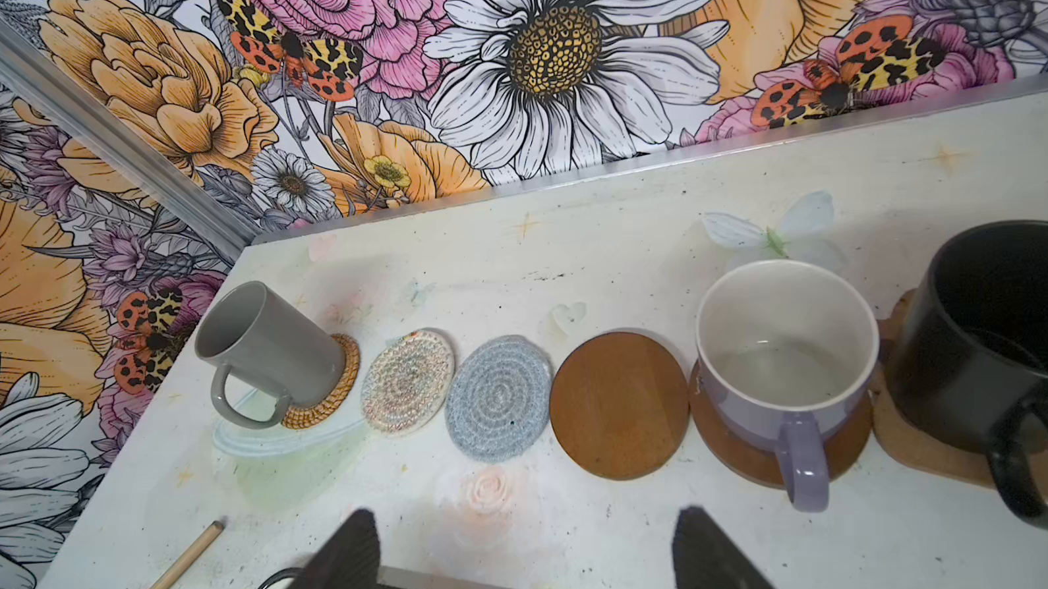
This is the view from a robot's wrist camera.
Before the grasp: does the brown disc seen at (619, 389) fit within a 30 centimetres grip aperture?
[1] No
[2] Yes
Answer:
[2]
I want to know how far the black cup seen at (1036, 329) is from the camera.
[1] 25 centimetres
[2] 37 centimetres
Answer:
[1]
